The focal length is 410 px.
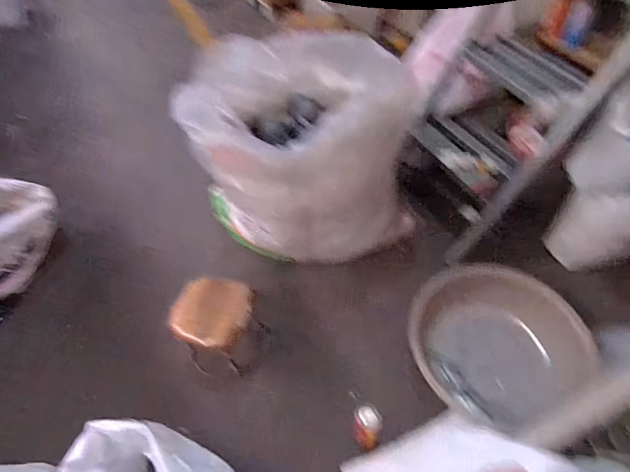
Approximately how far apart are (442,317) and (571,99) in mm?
836

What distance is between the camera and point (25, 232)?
1.645 m

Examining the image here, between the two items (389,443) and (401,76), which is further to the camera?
(401,76)

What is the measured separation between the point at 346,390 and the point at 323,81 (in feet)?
3.714

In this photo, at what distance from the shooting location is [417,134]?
1519 mm

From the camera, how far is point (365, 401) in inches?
52.34

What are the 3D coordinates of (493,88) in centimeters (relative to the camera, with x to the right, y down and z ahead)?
(69.4, -57.4, 157.9)

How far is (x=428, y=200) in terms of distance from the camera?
5.154 ft

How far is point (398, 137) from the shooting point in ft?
4.917

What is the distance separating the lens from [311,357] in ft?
4.762

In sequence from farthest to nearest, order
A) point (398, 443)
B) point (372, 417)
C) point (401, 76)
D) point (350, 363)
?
point (401, 76), point (350, 363), point (398, 443), point (372, 417)

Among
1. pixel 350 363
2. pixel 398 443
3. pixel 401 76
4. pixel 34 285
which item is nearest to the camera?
pixel 398 443

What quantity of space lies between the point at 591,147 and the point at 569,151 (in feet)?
0.210

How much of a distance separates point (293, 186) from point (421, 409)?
2.612 ft

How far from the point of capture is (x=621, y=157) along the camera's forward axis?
1315mm

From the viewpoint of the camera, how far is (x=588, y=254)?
1462mm

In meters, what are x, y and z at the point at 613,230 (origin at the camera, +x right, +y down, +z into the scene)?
(1.022, -0.018, 1.387)

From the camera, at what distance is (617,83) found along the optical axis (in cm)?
124.2

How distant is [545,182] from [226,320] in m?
1.261

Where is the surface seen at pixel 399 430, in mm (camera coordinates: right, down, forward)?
(261, 600, 1248)

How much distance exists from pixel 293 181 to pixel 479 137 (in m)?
0.914

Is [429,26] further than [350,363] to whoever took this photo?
Yes
